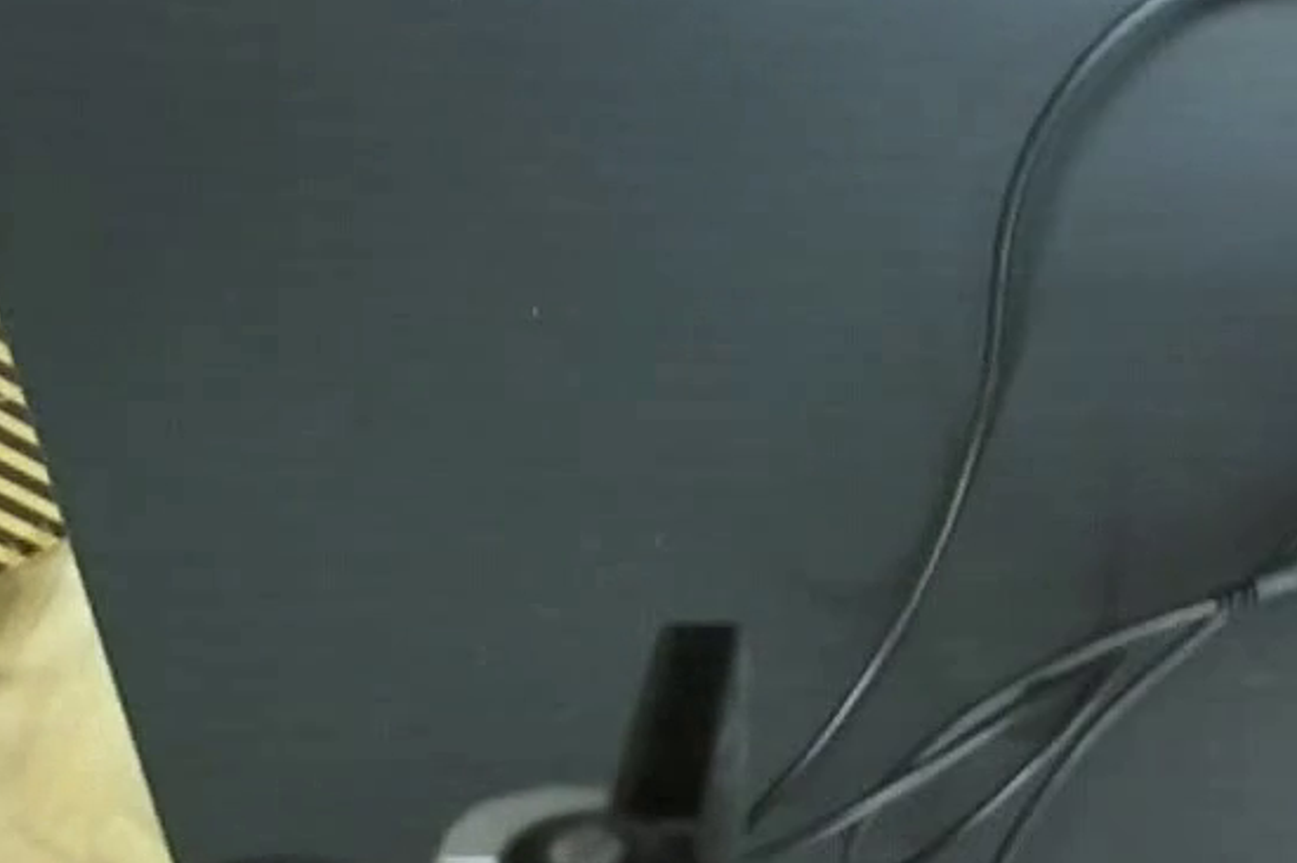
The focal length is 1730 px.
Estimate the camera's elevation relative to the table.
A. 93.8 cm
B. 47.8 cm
B.
